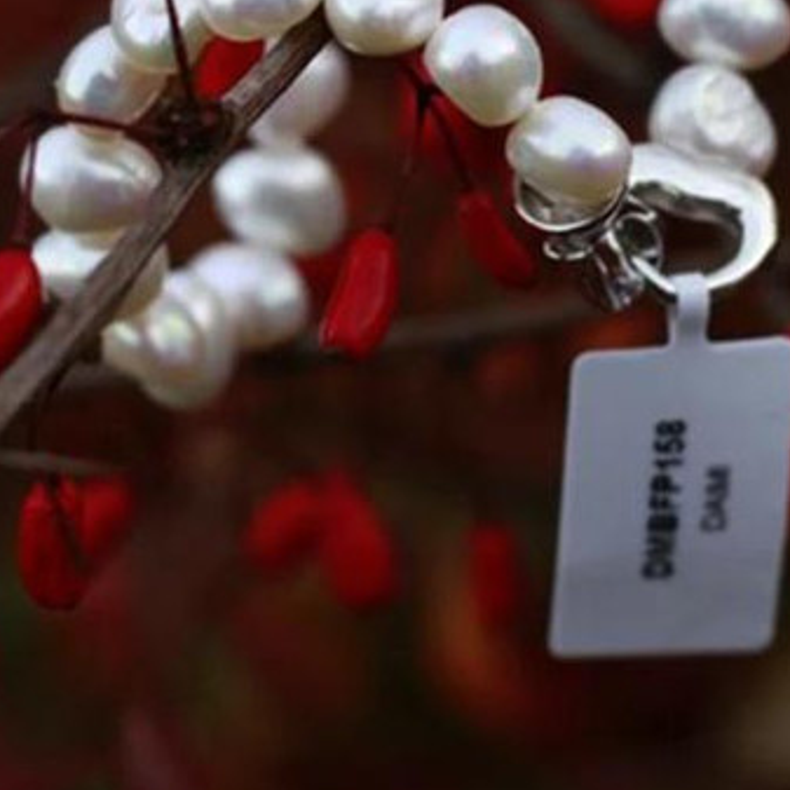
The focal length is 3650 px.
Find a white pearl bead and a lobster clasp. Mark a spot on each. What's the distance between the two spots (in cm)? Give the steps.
White pearl bead: at (90, 179), depth ≈ 23.7 cm
Lobster clasp: at (638, 230), depth ≈ 24.9 cm
Offset in the image plane ≈ 3.6 cm
Depth offset = 24.9 - 23.7 = 1.2 cm
Straight-line distance = sqrt(offset in the image plane^2 + depth offset^2) = sqrt(3.6^2 + 1.2^2) = 3.8 cm
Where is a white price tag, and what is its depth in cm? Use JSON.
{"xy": [676, 493], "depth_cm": 25.7}
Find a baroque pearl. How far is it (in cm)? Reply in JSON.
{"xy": [725, 17], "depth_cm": 26.1}
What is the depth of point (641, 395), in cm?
25.1
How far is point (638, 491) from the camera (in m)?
0.256
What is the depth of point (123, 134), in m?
0.235
